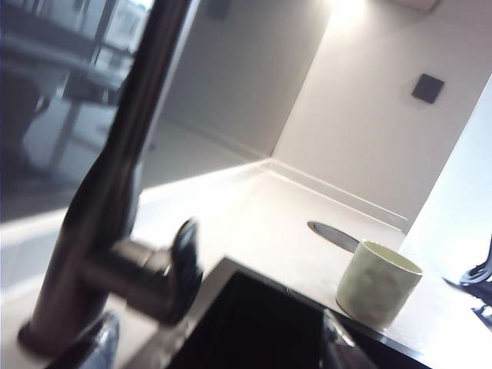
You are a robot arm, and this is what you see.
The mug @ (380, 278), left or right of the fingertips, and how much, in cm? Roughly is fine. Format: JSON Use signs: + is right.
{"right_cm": 17}

